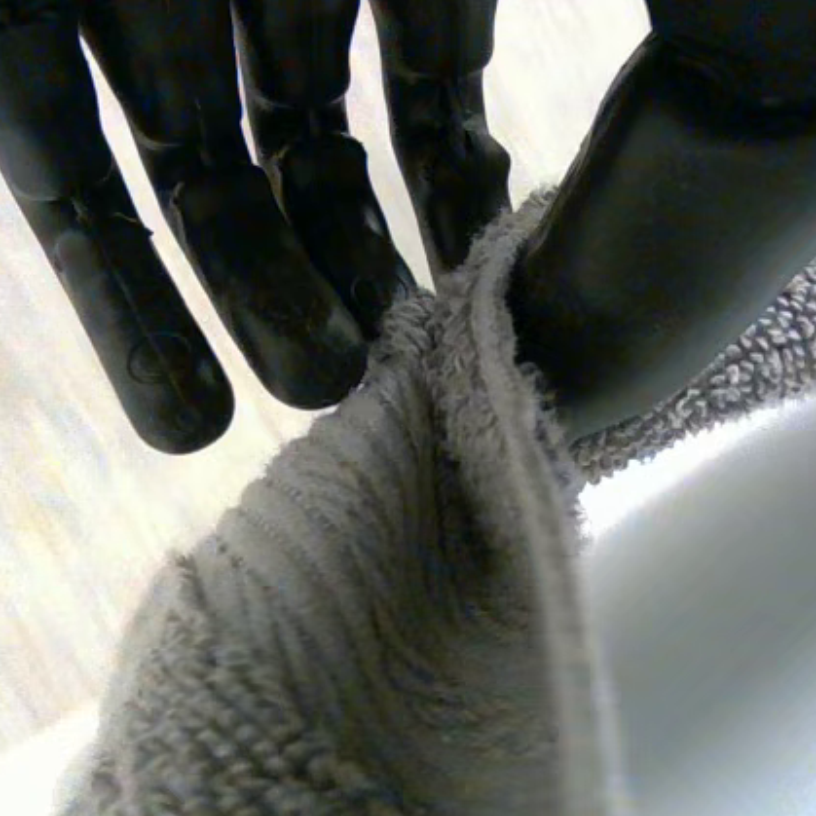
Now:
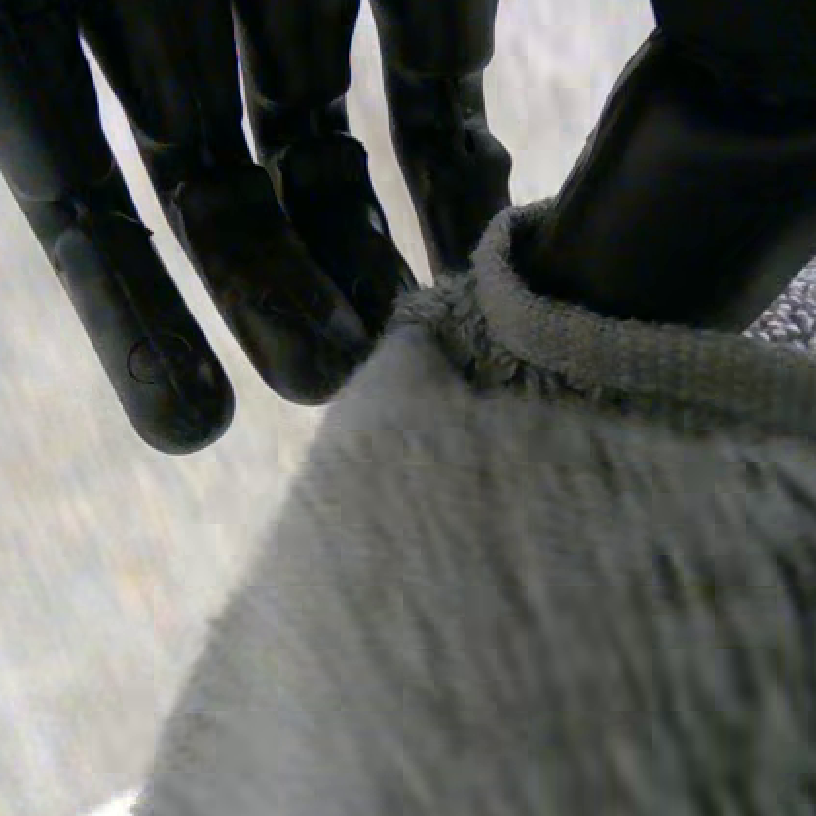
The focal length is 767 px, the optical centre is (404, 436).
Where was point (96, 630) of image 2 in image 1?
[3, 582]
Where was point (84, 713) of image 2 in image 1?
out of view
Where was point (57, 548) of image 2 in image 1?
out of view
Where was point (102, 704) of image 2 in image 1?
[16, 654]
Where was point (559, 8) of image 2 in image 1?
out of view
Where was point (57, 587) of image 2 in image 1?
out of view
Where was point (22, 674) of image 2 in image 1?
out of view
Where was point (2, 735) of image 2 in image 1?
out of view
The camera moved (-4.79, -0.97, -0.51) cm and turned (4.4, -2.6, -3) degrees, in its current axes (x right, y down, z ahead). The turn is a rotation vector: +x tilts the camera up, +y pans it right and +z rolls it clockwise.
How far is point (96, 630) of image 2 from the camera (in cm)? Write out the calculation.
In image 1: (3, 582)
Lens distortion: small
With the camera's turn undone = (3, 582) rotated by (-4.4, 2.6, 3) degrees = (32, 620)
Disparity in x = 32 - 96 = -64 px
Pixels from centre = 32 - 404 = -372 px
Depth = (focal length · move right - pixels from centre · move ahead) / disparity = (767 · (-4.79) - (-372) · (-0.51)) / (-64) = (-3673.93 - 189.72) / (-64) = -3863.65 / (-64) = 60.4 cm
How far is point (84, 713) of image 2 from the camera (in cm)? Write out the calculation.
In image 1: out of view, so can't triangulate
Depth by eye ≈ 59.2 cm
